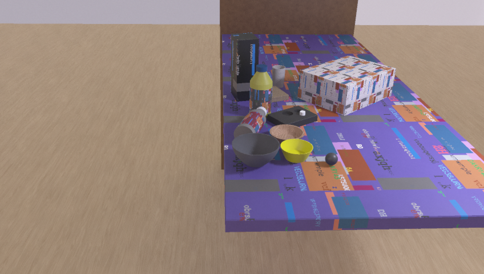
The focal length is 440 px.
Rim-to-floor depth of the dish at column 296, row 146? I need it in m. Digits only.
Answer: 0.024
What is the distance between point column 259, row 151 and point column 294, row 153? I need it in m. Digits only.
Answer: 0.090
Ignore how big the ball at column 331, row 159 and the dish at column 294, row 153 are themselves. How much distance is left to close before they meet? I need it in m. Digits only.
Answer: 0.033
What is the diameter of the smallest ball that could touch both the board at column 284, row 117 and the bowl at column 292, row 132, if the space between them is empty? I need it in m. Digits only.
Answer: 0.009
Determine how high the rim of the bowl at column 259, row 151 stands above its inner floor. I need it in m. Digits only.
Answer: 0.045
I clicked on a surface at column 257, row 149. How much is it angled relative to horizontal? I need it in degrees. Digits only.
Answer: 50
